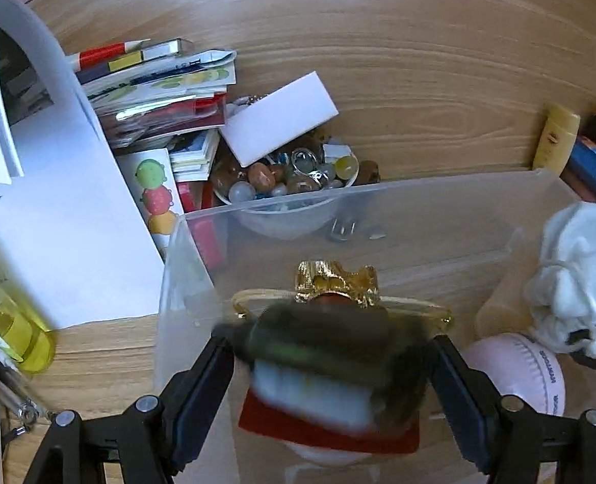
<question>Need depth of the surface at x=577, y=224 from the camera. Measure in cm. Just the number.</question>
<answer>8.5</answer>
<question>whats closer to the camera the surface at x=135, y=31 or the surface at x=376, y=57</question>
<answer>surface at x=135, y=31</answer>
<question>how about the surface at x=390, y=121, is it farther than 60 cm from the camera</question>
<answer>no</answer>
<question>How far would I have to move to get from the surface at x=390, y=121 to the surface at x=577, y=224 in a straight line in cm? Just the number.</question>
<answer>21.6</answer>
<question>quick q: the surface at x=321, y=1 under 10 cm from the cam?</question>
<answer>no</answer>
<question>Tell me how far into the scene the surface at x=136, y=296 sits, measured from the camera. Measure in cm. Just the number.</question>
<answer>19.3</answer>
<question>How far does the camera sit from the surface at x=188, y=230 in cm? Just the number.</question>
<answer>16.5</answer>
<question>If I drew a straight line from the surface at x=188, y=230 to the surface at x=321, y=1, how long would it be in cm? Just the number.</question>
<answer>19.8</answer>
